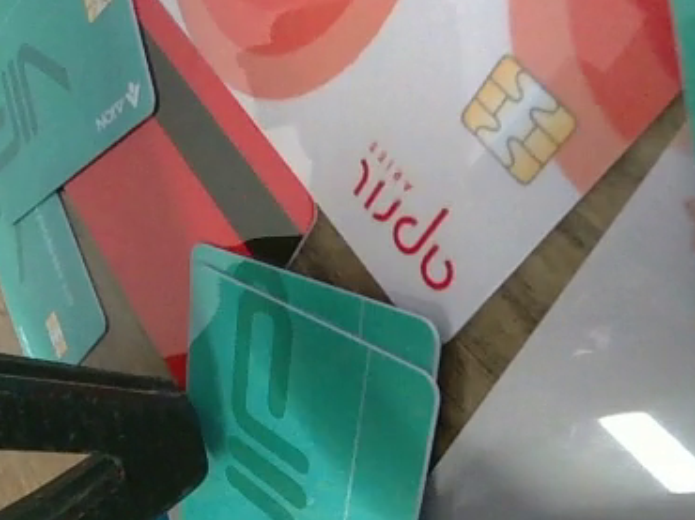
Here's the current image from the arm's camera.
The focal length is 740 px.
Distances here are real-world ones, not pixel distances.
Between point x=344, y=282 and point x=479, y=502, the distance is 33 mm.
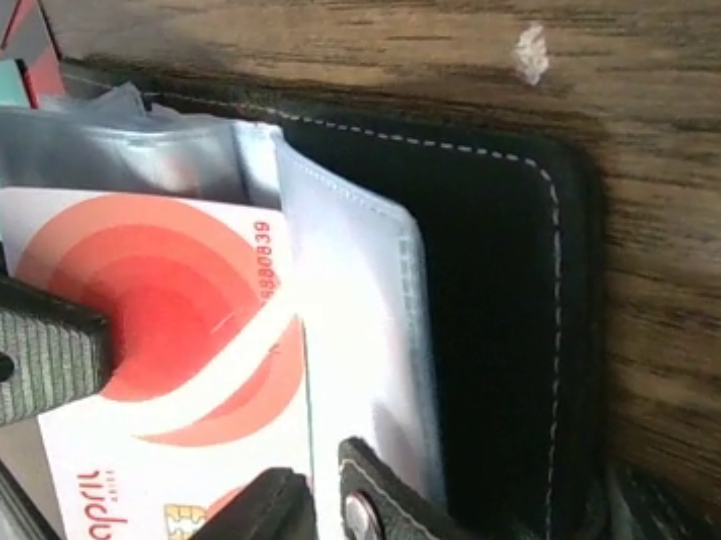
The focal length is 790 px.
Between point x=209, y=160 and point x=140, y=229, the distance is 17 mm.
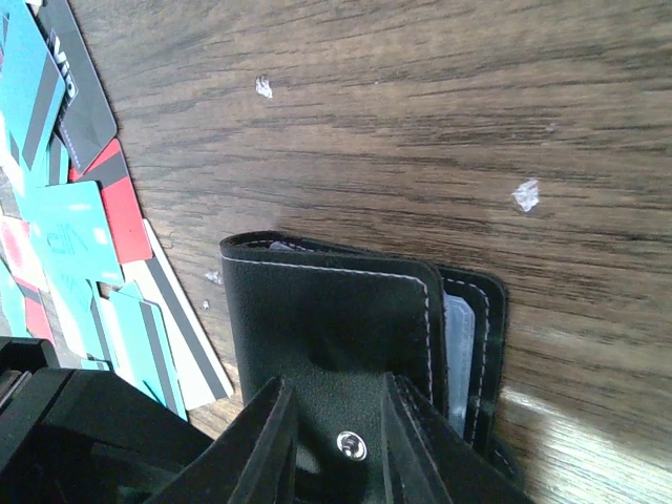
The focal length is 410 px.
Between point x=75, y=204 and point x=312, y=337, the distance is 181 mm.
